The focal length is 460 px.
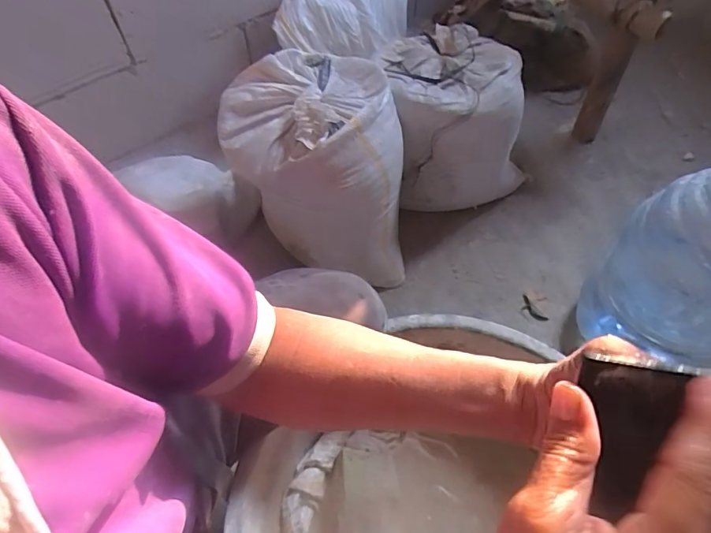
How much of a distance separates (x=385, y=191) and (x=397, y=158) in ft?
0.209

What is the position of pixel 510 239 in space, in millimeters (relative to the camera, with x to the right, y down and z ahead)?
(340, -60, 1010)

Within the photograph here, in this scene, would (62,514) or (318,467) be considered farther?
(318,467)

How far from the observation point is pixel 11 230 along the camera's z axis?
0.210 meters

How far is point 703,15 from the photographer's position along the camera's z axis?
42.95 inches

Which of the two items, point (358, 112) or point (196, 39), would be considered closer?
point (358, 112)

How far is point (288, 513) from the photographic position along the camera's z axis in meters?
0.634

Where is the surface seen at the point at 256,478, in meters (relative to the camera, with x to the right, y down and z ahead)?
(-0.128, 0.274, 0.596)

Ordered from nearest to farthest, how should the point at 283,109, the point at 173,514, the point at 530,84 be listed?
the point at 173,514, the point at 283,109, the point at 530,84

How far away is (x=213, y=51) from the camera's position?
108.2 cm

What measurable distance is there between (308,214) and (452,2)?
90.1cm

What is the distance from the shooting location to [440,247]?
99.6cm

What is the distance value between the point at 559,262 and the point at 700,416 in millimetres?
835

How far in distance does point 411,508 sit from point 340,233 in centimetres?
45.3

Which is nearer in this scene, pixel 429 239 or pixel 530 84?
pixel 429 239

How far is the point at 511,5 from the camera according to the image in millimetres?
1092

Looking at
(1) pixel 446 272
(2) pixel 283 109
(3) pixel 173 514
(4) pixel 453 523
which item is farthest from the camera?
(1) pixel 446 272

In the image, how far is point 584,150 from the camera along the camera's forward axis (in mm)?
1121

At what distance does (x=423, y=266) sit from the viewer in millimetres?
984

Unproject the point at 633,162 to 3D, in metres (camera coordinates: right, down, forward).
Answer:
(0.660, -0.248, 1.092)

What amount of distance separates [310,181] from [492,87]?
1.243ft

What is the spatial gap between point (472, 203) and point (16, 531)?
0.960 meters

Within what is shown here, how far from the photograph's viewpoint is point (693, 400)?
18.7cm
